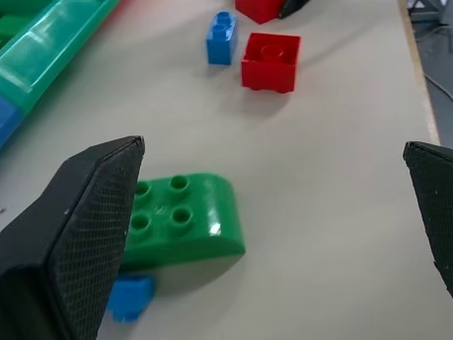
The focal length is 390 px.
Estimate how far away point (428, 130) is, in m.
0.20
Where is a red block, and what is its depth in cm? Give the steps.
Location: (270, 57)
Endpoints: (243, 58), (296, 65)
Size in pixels = sqrt((296 - 243)^2 + (65 - 58)^2) = 53 px
Physical size: about 3.2 cm
Depth = focal length * physical size / size in pixels = 390 * 3.2 / 53 = 23.5 cm
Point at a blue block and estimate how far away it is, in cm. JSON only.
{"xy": [222, 37], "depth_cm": 24.5}
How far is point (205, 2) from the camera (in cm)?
30.9
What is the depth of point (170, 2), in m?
0.31
